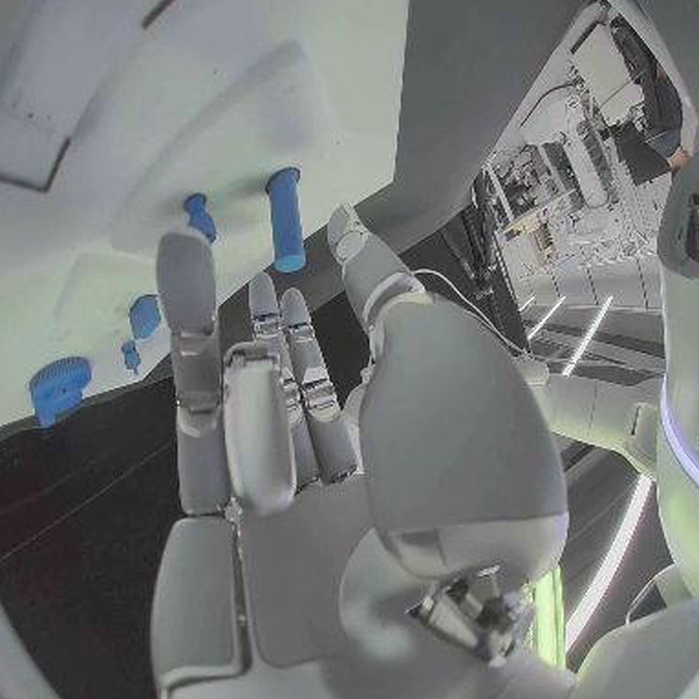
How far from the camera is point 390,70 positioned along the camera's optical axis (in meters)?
0.091

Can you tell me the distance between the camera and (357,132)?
127 mm

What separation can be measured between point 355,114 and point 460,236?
0.632m

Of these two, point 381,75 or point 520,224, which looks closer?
point 381,75

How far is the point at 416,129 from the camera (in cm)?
15.1

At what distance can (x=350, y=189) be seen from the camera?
186mm

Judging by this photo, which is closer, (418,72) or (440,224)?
(418,72)

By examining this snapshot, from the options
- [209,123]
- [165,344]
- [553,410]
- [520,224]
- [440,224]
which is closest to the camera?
[209,123]

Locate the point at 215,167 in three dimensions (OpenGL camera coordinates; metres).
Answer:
(-0.062, 0.064, -0.091)

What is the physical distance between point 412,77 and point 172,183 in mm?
130

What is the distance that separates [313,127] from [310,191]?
0.053 meters

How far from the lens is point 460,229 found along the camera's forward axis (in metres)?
0.639

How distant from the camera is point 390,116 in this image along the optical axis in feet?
0.413

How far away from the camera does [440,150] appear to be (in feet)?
0.656

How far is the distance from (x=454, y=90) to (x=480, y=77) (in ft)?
0.076

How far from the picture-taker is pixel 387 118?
12.6cm

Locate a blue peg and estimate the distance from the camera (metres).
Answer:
[286,216], 0.118 metres

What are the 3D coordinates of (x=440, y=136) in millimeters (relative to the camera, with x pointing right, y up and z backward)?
(77, 149, -174)
